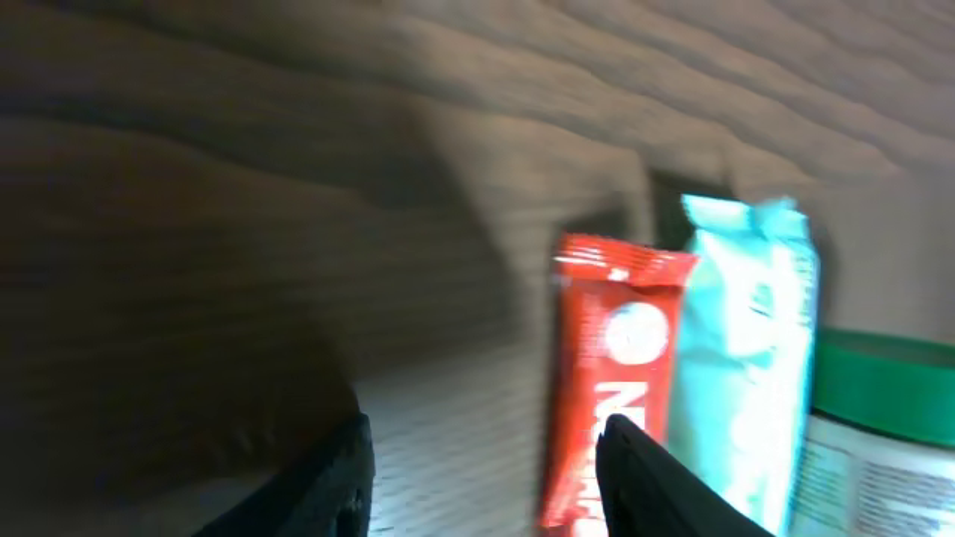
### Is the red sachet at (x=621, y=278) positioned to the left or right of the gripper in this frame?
Right

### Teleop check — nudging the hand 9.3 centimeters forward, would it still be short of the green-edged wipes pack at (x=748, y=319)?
Nope

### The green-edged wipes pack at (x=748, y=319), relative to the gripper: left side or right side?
Right

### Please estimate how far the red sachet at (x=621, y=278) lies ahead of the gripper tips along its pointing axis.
36 millimeters

